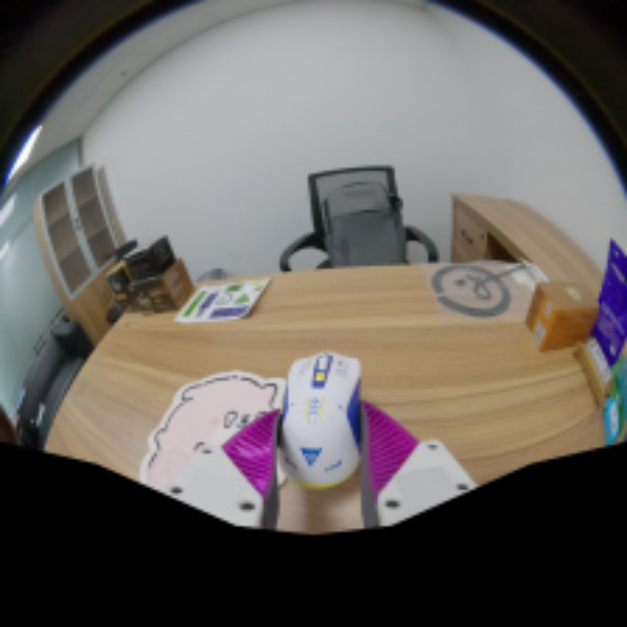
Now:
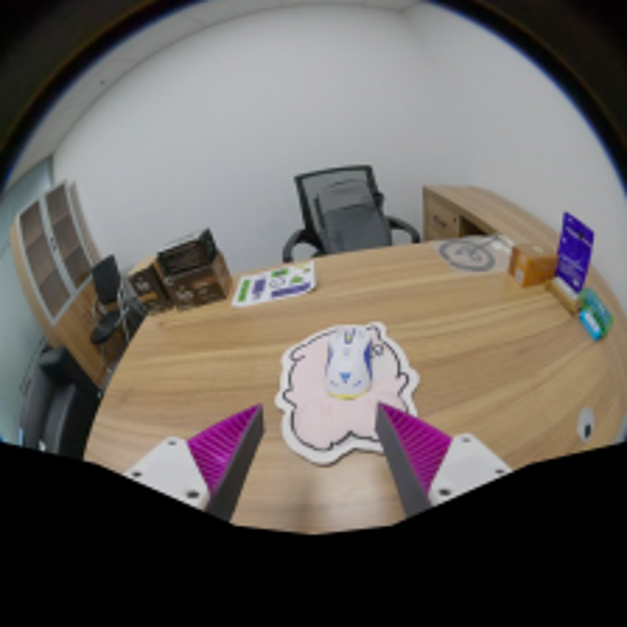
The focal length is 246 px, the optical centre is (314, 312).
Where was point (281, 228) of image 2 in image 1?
[300, 229]
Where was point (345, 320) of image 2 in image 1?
[253, 365]
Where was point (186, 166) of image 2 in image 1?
[207, 159]
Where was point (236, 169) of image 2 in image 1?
[256, 164]
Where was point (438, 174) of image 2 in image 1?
[474, 184]
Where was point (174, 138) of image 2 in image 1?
[197, 131]
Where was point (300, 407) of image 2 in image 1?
[160, 452]
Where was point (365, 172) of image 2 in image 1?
[385, 173]
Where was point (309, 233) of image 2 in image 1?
[319, 238]
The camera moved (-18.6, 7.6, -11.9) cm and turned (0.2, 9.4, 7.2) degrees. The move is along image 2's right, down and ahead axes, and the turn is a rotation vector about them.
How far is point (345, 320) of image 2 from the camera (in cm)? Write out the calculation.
Match in image 1: (253, 365)
Lens distortion: small
Without the rotation = (253, 365) rotated by (-0.2, -9.4, -7.2) degrees = (216, 379)
Parallax in x = 216 - 345 = -129 px
Pixels from centre = 216 - 314 = -98 px
Depth = (focal length × move right - pixels from centre × move ahead) / parallax = (246 × (-18.6) - (-98) × (-11.9)) / (-129) = (-4575.6 - 1166.2) / (-129) = -5741.8 / (-129) = 44.5 cm
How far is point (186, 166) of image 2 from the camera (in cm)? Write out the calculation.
Match in image 1: (207, 159)
Lens distortion: too large to triangulate
Estimated depth ≈ 134.6 cm
